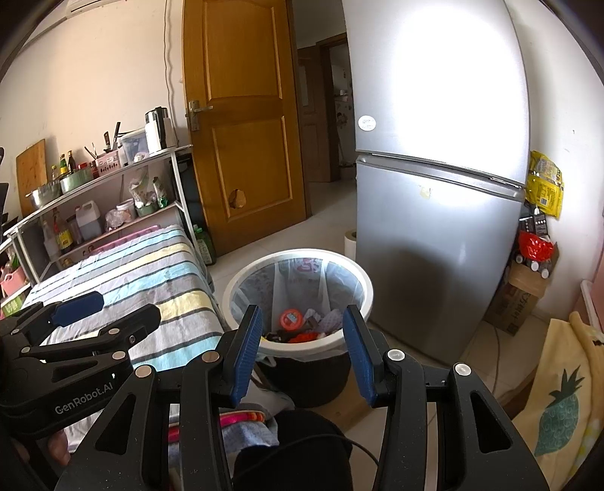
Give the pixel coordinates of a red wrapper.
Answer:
(302, 336)

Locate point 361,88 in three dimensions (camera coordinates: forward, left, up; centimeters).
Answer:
(50.7, -16.8, 45.7)

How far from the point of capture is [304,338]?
42.2 cm

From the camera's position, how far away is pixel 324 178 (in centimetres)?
295.0

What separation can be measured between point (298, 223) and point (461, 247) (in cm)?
142.4

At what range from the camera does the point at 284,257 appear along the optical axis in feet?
1.539

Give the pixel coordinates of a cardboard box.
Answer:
(517, 302)

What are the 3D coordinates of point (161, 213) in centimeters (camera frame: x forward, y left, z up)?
(127.9, 88.3, 25.9)

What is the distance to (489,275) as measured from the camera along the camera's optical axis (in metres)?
0.421

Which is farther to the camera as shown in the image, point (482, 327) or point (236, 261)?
point (236, 261)

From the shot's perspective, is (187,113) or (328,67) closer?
(187,113)

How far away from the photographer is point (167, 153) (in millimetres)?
921

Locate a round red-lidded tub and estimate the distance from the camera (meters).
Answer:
(290,318), 0.463 meters

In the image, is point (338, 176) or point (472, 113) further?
point (338, 176)

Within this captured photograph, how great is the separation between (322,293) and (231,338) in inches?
15.89

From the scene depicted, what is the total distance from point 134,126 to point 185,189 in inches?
23.89

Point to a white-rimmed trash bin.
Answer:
[368, 291]

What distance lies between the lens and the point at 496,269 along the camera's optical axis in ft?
1.318

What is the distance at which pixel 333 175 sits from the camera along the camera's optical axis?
2973 millimetres

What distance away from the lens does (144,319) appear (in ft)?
0.396

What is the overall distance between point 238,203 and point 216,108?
618 millimetres

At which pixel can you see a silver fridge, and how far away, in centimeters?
[434, 189], 47.2 centimeters

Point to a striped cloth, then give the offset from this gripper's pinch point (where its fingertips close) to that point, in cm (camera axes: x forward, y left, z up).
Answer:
(151, 272), offset (24.3, 28.0, 0.2)
